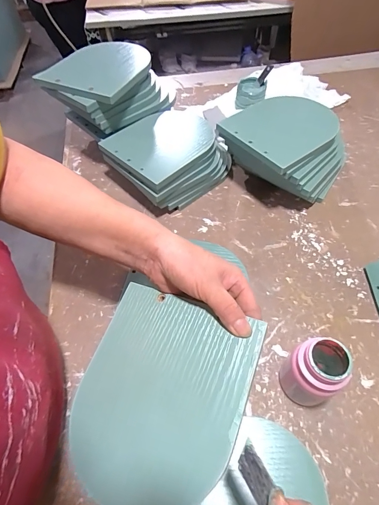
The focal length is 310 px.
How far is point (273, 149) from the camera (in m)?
0.465
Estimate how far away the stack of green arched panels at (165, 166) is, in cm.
55.3
